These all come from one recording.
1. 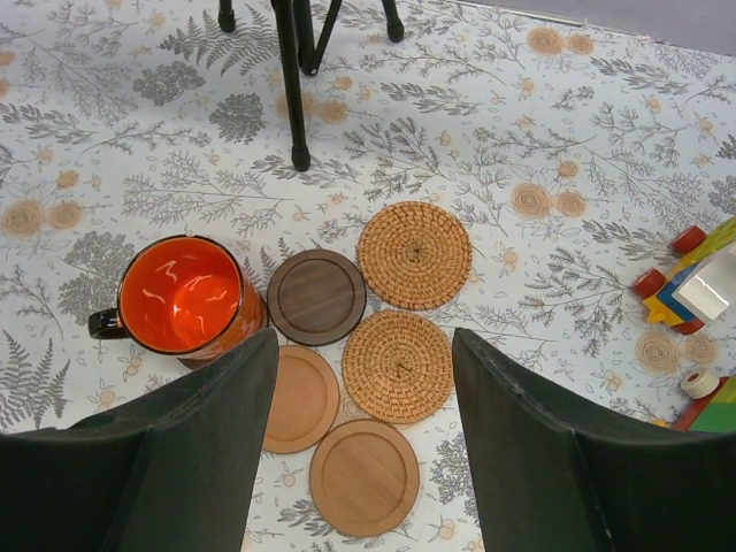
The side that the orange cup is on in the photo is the left.
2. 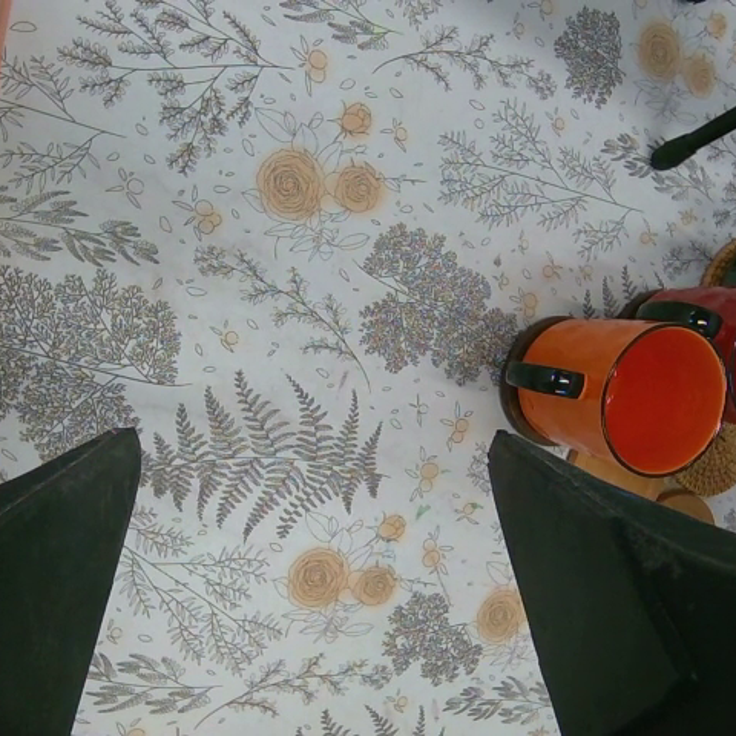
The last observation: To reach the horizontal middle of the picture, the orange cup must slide left.
